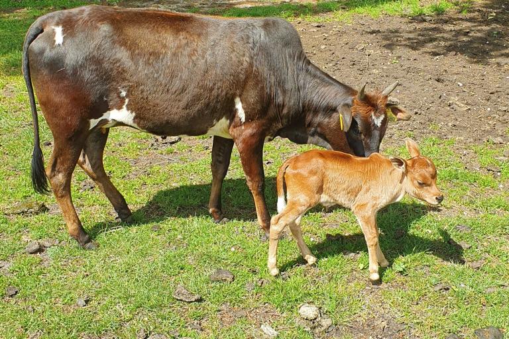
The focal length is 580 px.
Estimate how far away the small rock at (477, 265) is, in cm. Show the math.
Edges: (469, 265), (485, 261)
Real size ~ 17.0 cm
Size in pixels = sqrt((485 - 469)**2 + (265 - 261)**2) = 16 px
Distance = focal length * real size / size in pixels = 580 * 17.0 / 16 = 616.2 cm
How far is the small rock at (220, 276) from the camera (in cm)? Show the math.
Edges: (209, 276), (234, 277)
Real size ~ 24.4 cm
Size in pixels = sqrt((234 - 209)**2 + (277 - 276)**2) = 25 px
Distance = focal length * real size / size in pixels = 580 * 24.4 / 25 = 566.1 cm
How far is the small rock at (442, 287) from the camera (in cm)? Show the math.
Edges: (433, 288), (451, 286)
Real size ~ 16.4 cm
Size in pixels = sqrt((451 - 433)**2 + (288 - 286)**2) = 18 px
Distance = focal length * real size / size in pixels = 580 * 16.4 / 18 = 528.4 cm
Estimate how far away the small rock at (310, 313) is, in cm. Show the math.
Edges: (298, 312), (319, 312)
Real size ~ 19.3 cm
Size in pixels = 319 - 298 = 21 px
Distance = focal length * real size / size in pixels = 580 * 19.3 / 21 = 533.0 cm
